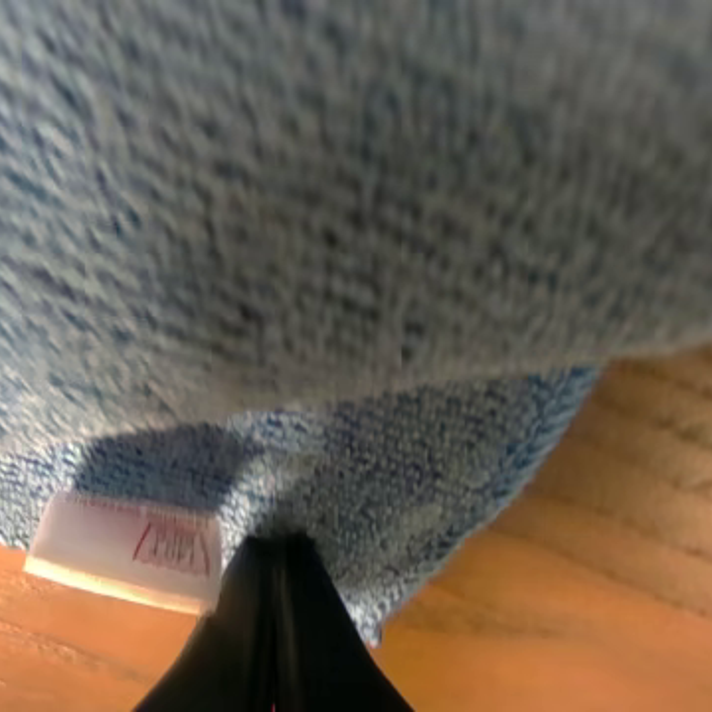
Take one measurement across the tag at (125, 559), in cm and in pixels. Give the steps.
Actual size ≈ 1.3 cm
Endpoints: (117, 596), (138, 503)
Size in the image = √((138 - 117)² + (596 - 503)²) = 95 px
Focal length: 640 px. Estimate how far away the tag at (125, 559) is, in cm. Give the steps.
Depth = focal length × actual size / size in the image = 640 × 1.3 / 95 = 8.8 cm
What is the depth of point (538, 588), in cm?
9.6
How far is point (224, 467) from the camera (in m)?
0.086
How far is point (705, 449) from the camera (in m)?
0.075
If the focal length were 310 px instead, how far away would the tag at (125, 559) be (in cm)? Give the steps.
Depth = focal length × actual size / size in the image = 310 × 1.3 / 95 = 4.2 cm
